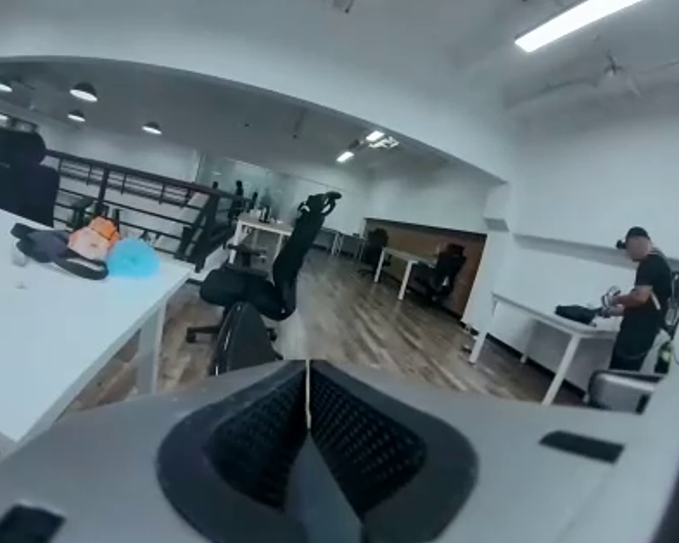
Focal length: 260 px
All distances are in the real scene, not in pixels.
The direct distance between the spot at (334, 284) and the spot at (327, 353) works out to 2.29 m.
As the crow flies, the spot at (482, 291) to the spot at (460, 189) is 1.79 m.
Comparing how far the spot at (327, 353) and the spot at (334, 284) are from the camera, the nearer is the spot at (327, 353).
The depth of the spot at (242, 19) is 1.92 m.
The camera's distance to the spot at (460, 189) comes out to 4.22 m.
